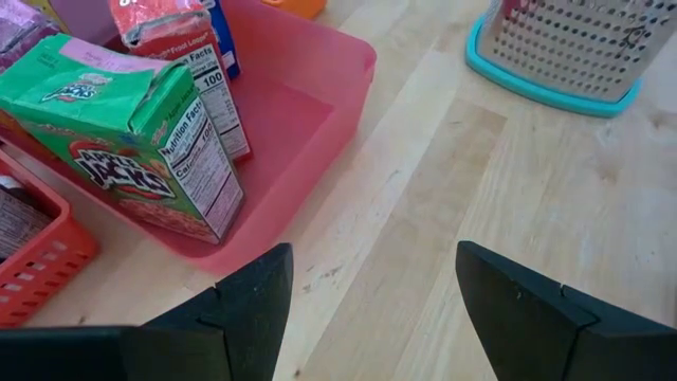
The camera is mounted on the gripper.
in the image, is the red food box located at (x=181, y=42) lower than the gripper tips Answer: no
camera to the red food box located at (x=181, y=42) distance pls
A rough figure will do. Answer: about 7 in
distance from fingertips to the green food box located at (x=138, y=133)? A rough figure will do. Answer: about 4 in
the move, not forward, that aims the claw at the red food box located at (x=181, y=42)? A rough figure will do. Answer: left by 3 in and up by 3 in
